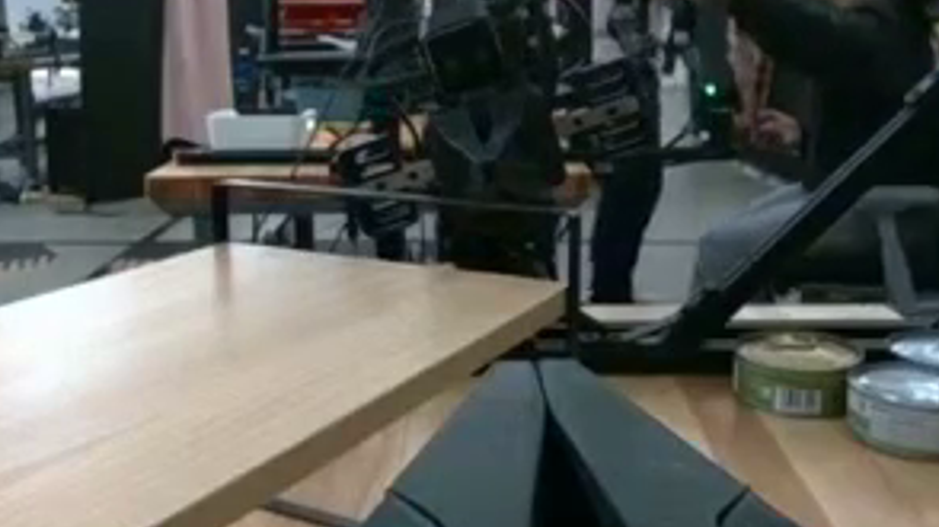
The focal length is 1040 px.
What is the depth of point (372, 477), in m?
0.604
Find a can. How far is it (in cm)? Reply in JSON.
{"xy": [796, 365], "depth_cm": 69.5}
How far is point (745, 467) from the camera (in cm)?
61.1
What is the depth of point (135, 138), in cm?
555.8
